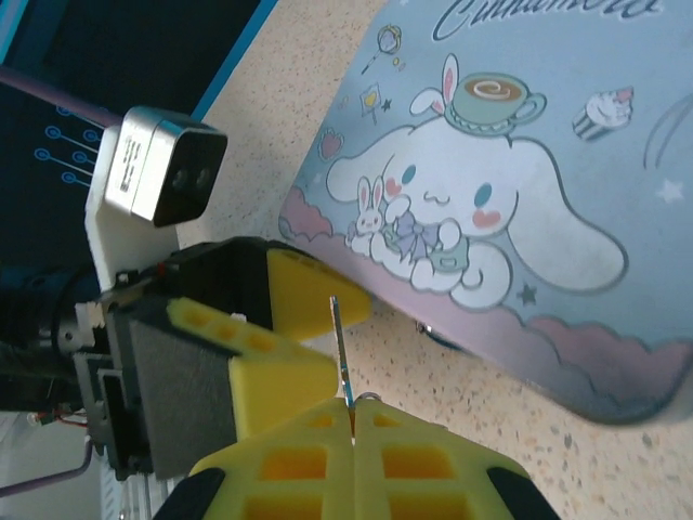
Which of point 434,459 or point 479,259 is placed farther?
point 479,259

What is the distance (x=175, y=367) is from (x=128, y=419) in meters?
0.041

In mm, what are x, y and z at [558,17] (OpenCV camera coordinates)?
(68, -80, 136)

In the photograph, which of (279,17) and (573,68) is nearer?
(573,68)

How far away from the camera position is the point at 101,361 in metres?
0.153

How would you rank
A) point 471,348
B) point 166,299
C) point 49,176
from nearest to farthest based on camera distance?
point 471,348
point 166,299
point 49,176

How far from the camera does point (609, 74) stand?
11.9cm

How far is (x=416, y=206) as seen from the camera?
15.5cm

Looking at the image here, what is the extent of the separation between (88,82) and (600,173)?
2.027 feet

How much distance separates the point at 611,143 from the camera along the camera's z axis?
4.46 inches

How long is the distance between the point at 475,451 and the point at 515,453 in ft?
0.428

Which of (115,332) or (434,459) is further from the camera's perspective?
(115,332)

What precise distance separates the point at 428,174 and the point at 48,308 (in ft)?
0.571

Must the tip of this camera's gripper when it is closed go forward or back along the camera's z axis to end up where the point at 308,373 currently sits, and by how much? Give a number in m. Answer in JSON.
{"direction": "forward", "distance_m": 0.047}

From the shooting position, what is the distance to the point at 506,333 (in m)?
0.119

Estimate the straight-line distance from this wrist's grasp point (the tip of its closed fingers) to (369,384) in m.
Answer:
0.151

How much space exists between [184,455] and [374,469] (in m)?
0.099

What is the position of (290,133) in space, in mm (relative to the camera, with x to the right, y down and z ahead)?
(-52, -117, 381)

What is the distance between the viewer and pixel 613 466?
0.154 m

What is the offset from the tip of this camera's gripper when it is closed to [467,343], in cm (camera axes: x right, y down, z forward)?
(3.4, -1.1, 3.3)

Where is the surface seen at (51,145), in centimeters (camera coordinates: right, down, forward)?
(-39.8, -15.9, 56.3)

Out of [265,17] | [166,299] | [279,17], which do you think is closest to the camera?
[166,299]

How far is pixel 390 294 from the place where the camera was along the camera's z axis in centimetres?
15.2

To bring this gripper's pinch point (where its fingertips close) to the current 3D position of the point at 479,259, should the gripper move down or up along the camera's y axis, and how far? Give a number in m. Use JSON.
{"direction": "up", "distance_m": 0.036}

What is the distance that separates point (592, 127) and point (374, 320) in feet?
0.526

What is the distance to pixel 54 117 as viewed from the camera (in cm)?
54.5

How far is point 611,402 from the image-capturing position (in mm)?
98
